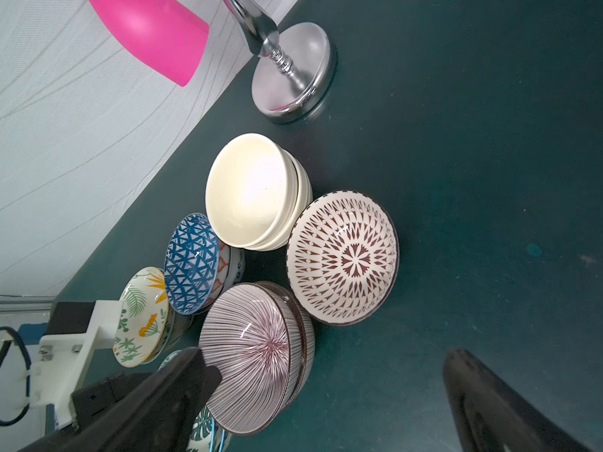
The range from the camera to the surface at (582, 41) is 0.215m.
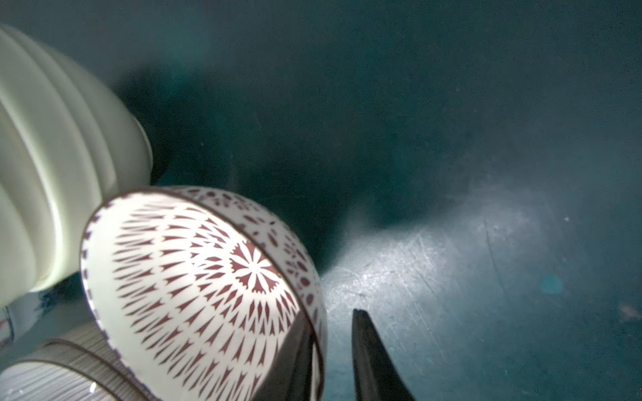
The range from the camera to the surface at (491, 59) is 0.091m.
